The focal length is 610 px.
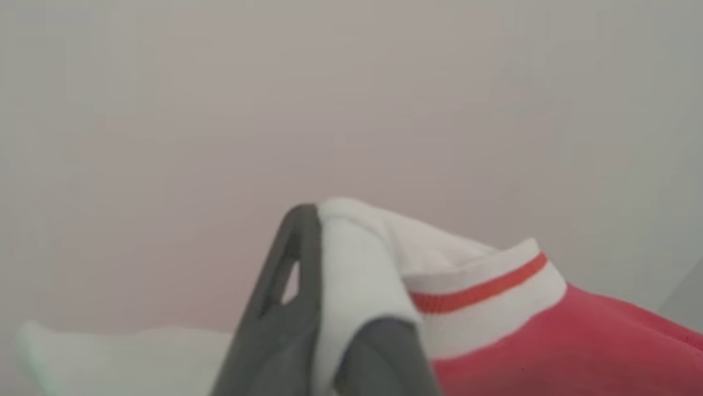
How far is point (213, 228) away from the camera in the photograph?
347mm

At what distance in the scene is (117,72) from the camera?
0.913 ft

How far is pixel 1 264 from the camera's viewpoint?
1.030ft

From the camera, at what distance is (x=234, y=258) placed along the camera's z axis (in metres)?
0.364

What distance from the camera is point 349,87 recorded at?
327mm

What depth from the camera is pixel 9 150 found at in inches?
11.13

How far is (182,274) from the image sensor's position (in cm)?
35.7

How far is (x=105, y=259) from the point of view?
334mm
